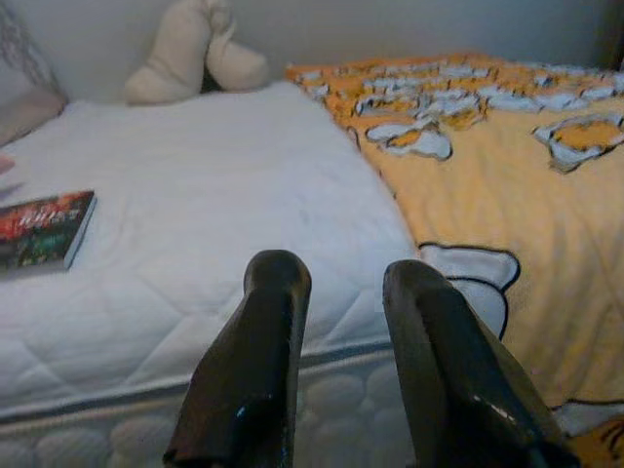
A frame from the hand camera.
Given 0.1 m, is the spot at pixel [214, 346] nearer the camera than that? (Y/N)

Y

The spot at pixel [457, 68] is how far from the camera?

~1.265 m

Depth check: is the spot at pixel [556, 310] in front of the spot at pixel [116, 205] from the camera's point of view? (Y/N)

Y

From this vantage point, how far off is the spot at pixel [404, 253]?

~0.459 m

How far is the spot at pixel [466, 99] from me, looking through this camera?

~0.922 m

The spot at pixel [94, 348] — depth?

~0.398 m

